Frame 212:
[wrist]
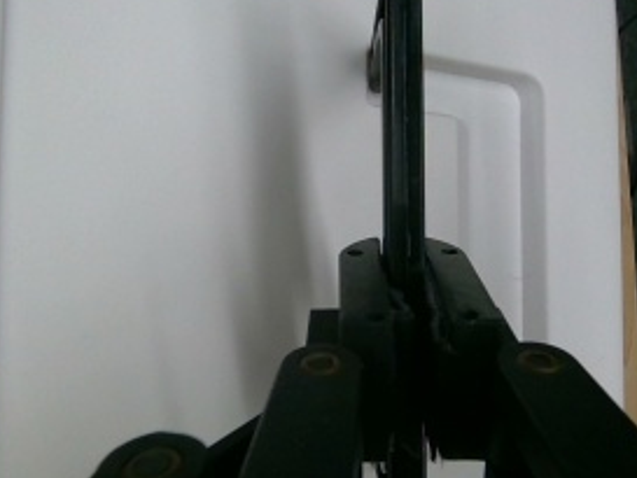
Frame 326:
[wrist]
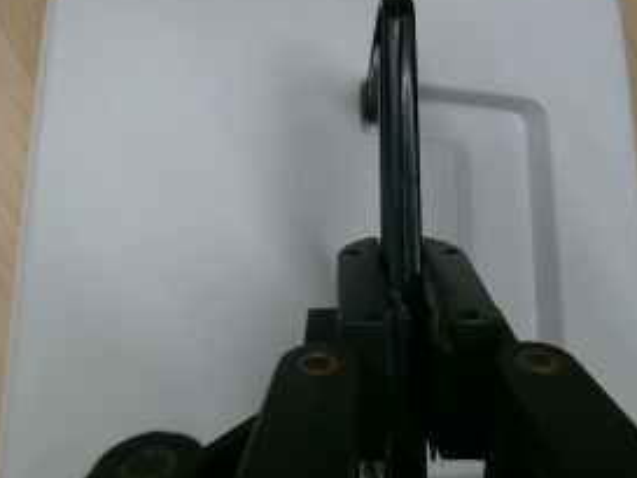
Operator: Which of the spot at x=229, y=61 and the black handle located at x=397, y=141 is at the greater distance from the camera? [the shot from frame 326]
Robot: The spot at x=229, y=61.
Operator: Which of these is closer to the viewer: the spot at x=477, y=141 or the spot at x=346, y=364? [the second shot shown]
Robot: The spot at x=346, y=364.
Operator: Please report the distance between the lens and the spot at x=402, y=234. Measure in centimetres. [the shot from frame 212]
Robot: 9.2 centimeters.
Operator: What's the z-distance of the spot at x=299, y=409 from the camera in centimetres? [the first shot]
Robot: 6.4 centimeters.
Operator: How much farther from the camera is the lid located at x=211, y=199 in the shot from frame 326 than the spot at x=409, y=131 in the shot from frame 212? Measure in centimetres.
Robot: 8.6 centimeters.
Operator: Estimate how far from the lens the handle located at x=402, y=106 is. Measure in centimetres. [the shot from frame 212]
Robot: 9.2 centimeters.
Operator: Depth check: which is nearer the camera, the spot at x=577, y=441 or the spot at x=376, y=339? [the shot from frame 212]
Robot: The spot at x=577, y=441.
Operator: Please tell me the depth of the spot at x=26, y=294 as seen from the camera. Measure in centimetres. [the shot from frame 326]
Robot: 16.9 centimeters.
